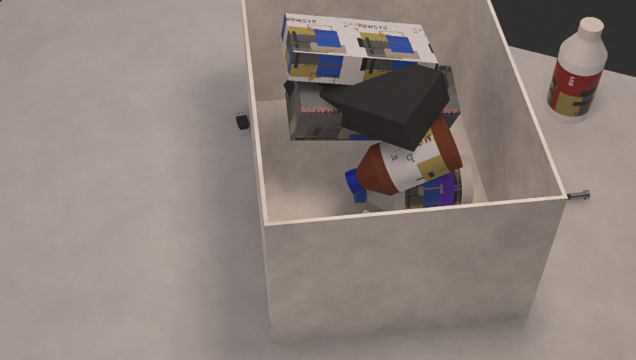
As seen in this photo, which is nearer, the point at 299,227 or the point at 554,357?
the point at 299,227

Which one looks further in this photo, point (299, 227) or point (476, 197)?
point (476, 197)

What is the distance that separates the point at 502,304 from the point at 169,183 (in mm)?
458

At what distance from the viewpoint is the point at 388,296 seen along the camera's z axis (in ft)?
3.213

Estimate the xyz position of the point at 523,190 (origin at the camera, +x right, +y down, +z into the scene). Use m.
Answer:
(0.232, 0.012, 1.008)

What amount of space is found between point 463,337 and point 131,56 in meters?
0.660

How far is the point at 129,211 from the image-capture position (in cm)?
115.3

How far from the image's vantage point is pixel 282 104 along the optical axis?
1.278m

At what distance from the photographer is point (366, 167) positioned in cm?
105.6

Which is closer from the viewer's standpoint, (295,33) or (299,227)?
(299,227)

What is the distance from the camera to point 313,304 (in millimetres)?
974

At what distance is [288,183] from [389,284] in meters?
0.270

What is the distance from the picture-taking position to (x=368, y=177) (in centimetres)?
105.6

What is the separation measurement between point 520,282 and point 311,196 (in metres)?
0.306

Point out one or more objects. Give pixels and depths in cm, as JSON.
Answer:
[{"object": "box", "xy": [350, 48], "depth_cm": 103.5}, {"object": "plug", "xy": [241, 120], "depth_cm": 125.1}]

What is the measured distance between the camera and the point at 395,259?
3.045 feet

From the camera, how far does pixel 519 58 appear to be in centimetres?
134.8

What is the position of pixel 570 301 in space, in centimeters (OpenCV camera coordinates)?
(30.0, 14.4, 106.6)
